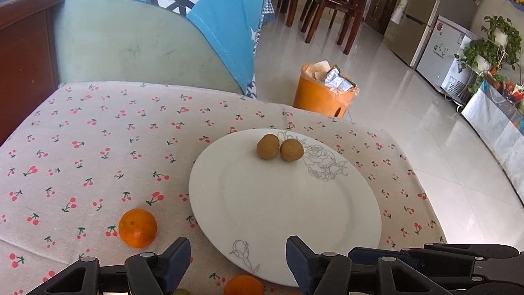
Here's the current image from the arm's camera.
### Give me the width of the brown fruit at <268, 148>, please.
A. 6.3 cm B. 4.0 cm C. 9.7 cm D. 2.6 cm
D

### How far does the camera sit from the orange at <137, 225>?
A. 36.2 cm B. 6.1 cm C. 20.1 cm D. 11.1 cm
C

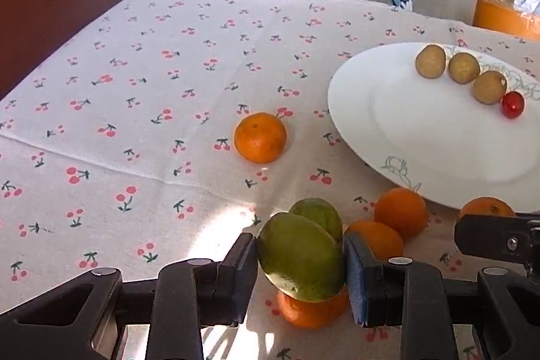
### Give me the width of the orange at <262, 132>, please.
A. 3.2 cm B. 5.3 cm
A

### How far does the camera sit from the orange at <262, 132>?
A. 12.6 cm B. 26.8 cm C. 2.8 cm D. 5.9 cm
B

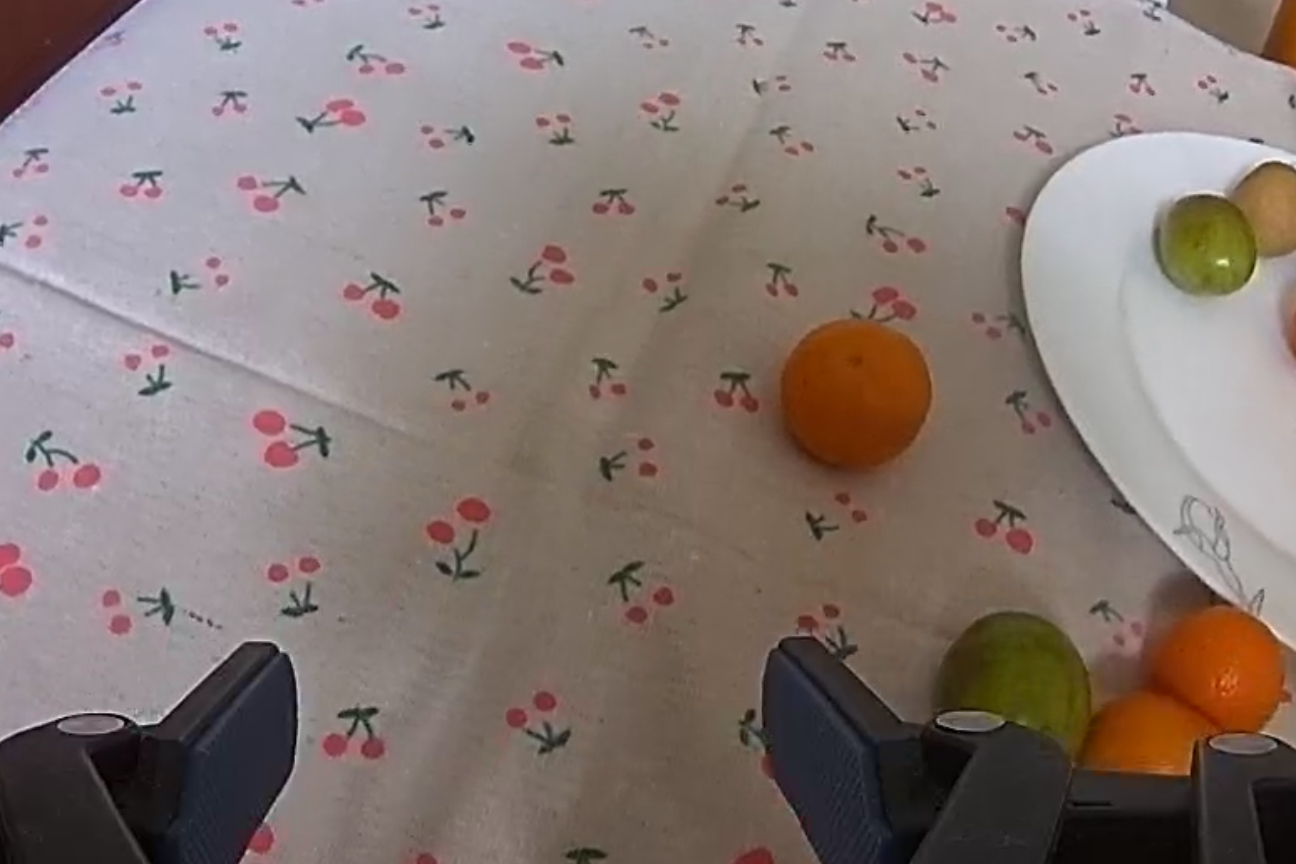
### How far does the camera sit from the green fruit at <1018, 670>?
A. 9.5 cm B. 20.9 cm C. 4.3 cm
B

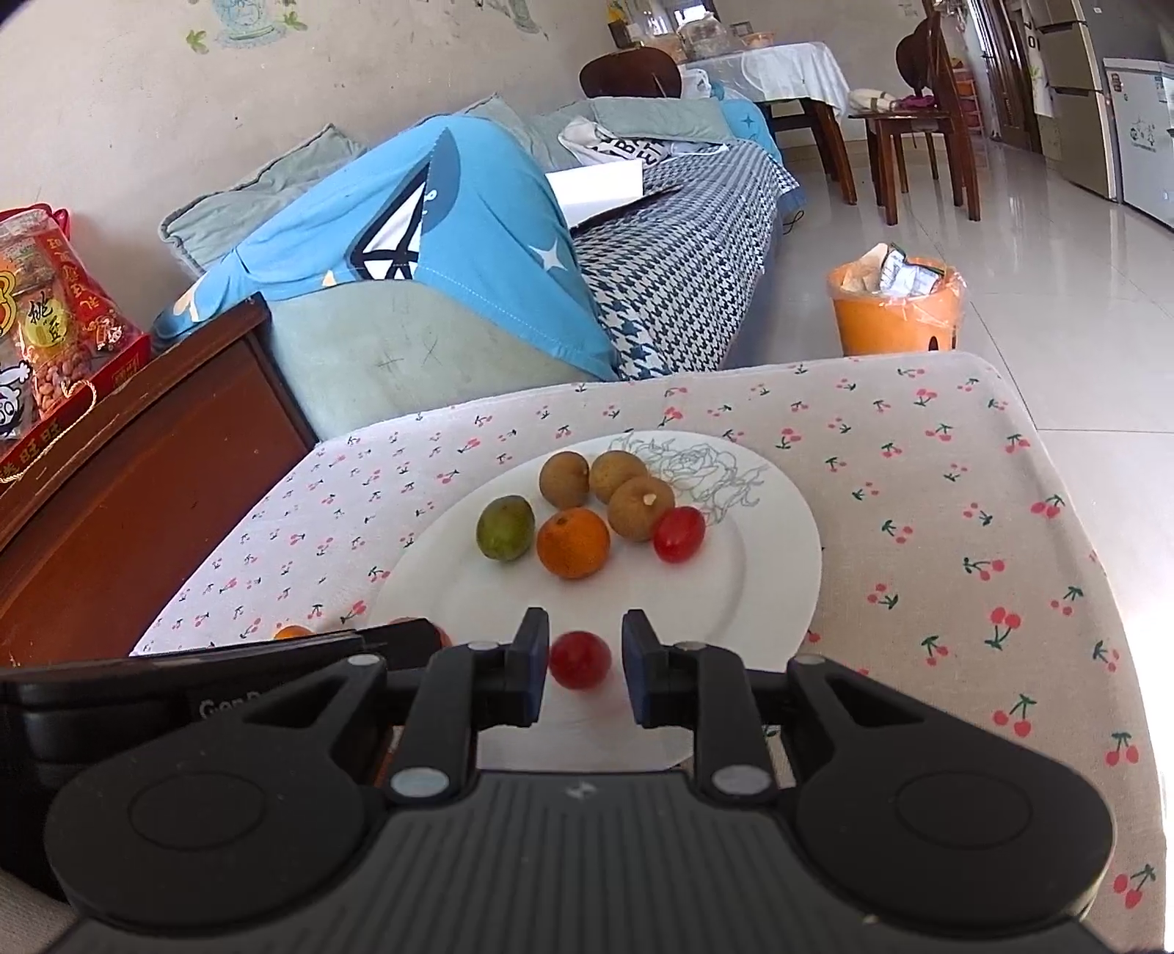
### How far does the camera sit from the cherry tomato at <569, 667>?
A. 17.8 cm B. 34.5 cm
A

